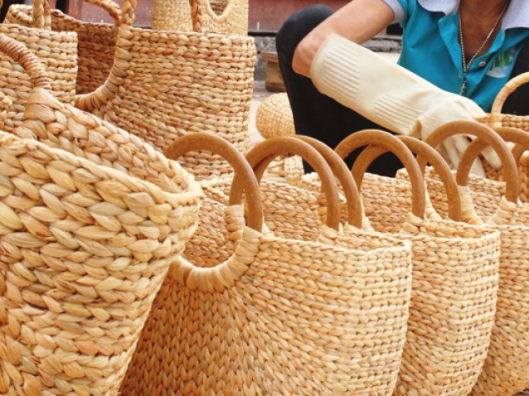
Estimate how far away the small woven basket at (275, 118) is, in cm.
364.8
